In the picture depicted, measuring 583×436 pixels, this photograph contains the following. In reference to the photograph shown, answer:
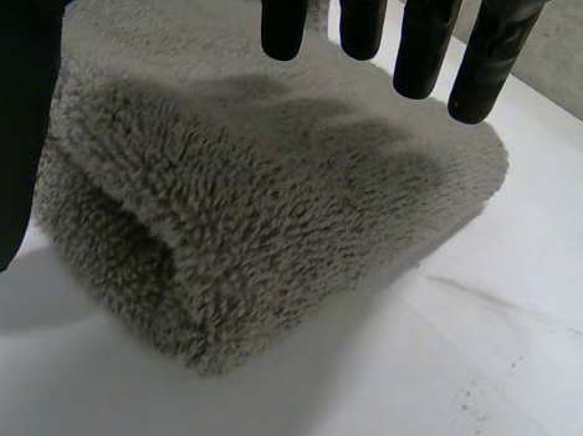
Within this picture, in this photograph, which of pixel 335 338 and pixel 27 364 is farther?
pixel 335 338

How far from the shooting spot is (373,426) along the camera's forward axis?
5.16 inches

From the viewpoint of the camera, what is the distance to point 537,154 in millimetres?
388

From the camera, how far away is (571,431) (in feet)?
0.541

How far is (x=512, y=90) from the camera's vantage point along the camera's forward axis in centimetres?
55.0

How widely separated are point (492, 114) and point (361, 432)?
14.13 inches

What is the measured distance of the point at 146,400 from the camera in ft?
0.359

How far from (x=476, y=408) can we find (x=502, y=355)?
3.3 centimetres

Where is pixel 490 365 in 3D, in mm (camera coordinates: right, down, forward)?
(69, 51, 172)

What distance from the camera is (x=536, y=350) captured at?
7.52 inches

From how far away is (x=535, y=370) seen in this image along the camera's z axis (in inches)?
7.13

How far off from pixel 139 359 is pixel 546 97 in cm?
63.8

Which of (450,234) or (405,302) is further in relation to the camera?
(450,234)

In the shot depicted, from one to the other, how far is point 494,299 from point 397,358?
0.071m

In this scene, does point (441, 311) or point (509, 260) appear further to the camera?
point (509, 260)

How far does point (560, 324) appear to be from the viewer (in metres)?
0.212

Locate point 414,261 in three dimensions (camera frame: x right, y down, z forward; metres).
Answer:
(0.049, 0.018, 0.199)

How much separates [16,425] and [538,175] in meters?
0.350

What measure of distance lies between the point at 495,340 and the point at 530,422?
3.2 centimetres

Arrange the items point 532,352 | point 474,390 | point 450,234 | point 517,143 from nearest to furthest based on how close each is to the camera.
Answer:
point 474,390 < point 532,352 < point 450,234 < point 517,143

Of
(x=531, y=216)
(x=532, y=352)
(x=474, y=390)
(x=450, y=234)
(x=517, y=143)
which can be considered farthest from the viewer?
(x=517, y=143)

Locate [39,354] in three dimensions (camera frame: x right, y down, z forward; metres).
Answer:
(-0.059, 0.032, 0.109)

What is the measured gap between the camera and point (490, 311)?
7.77 inches
